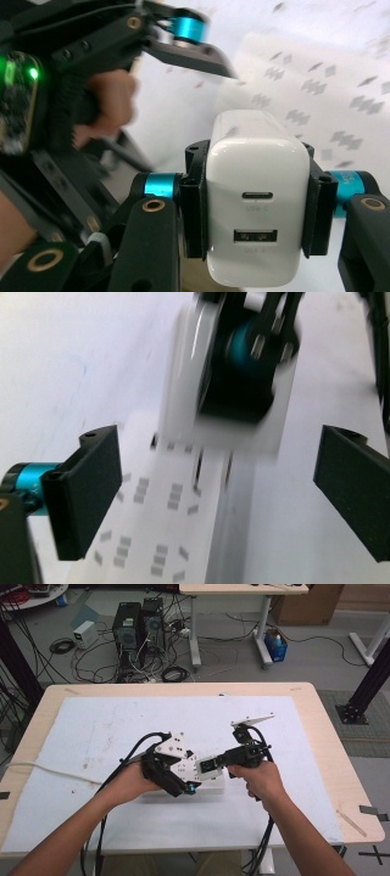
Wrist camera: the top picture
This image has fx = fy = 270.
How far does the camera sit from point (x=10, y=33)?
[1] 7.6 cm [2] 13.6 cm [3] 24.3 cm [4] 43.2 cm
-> 2
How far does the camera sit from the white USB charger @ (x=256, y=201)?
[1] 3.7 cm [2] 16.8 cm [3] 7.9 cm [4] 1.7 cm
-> 3
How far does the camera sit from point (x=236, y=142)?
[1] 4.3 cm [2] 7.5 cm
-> 2
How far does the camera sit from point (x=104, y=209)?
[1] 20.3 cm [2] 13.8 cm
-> 2
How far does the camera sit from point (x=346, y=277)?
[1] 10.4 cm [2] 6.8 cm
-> 2
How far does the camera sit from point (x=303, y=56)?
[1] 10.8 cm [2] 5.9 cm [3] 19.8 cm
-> 3
